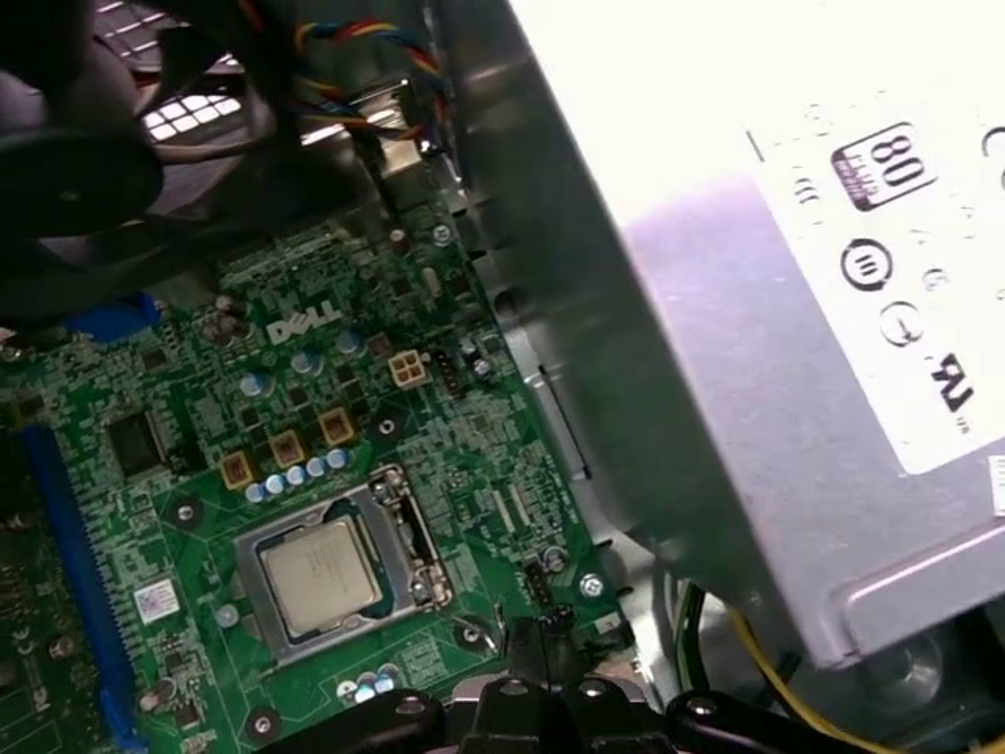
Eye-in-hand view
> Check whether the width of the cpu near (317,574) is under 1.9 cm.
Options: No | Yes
No
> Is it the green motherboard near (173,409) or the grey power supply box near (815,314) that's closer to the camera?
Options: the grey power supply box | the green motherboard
the grey power supply box
